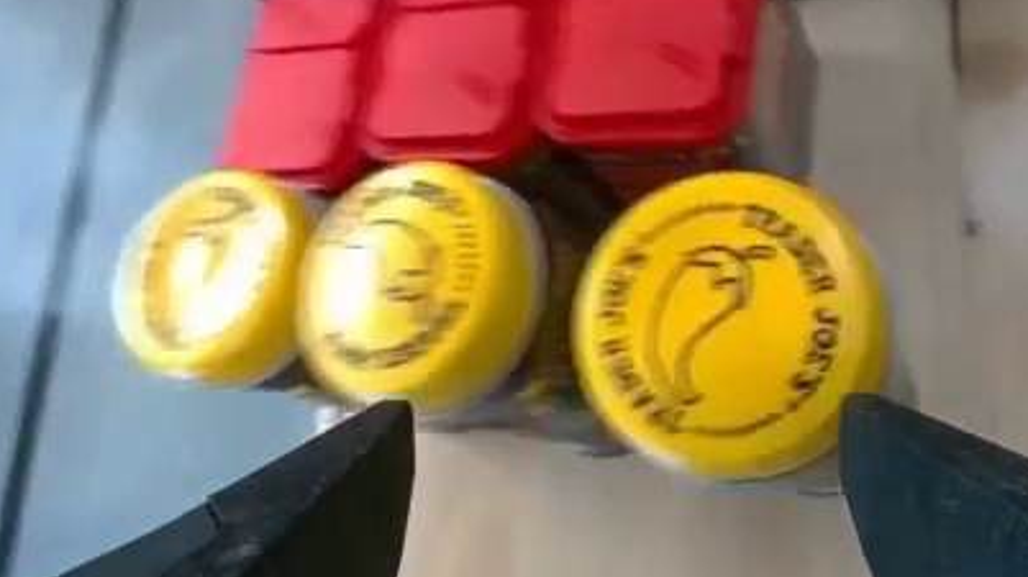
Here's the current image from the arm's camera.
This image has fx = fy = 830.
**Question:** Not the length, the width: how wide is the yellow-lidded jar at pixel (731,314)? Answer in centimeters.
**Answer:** 4.9

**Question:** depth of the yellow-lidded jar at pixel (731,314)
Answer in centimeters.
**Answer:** 12.8

